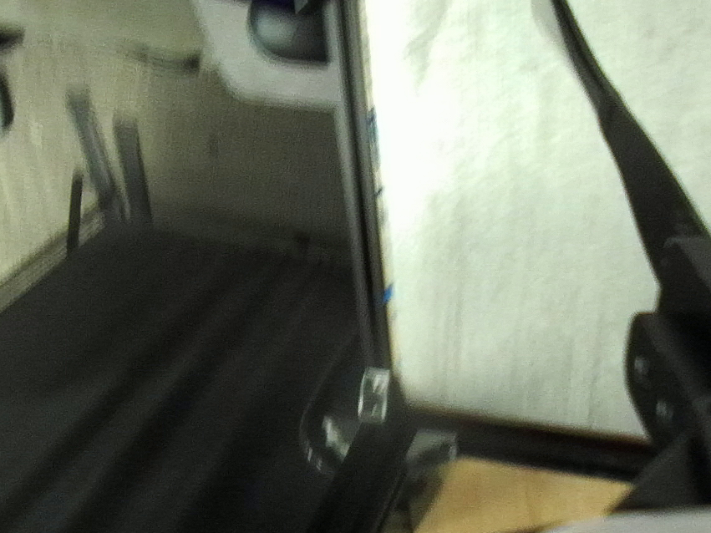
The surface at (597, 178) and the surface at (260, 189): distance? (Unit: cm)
123.1 cm
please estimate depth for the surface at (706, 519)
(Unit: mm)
84 mm
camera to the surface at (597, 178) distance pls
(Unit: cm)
49.3 cm
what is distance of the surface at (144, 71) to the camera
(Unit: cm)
164.3 cm
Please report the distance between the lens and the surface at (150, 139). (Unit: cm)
171.3 cm
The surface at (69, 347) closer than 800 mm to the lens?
no
